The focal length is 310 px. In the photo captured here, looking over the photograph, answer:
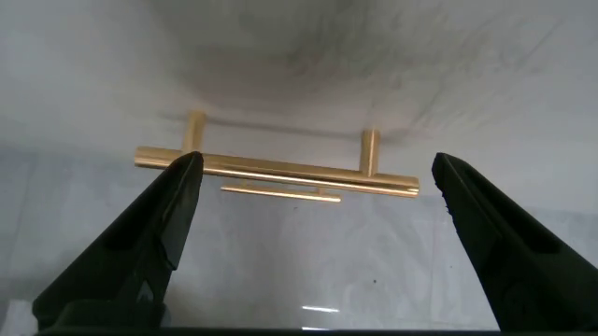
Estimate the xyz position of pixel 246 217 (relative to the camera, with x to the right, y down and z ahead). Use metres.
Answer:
(-0.099, 0.095, 0.588)

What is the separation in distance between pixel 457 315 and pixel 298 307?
314 millimetres

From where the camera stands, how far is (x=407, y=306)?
23.38 inches

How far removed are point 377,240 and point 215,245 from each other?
1.024 ft

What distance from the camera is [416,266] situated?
603mm

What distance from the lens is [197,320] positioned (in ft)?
1.830

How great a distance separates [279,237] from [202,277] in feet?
0.527

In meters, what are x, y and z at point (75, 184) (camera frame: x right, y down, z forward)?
(-0.422, 0.030, 0.575)

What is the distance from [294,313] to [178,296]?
216mm

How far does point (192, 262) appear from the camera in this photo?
56.9 cm

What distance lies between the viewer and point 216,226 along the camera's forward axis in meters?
0.581

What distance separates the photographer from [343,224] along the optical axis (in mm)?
600

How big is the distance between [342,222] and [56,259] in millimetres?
532

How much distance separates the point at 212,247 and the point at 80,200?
263 millimetres

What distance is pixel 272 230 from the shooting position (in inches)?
23.18

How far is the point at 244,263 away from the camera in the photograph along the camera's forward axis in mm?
577

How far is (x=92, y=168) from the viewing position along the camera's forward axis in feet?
1.900

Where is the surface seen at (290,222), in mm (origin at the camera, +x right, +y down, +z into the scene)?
(-15, 105, 593)
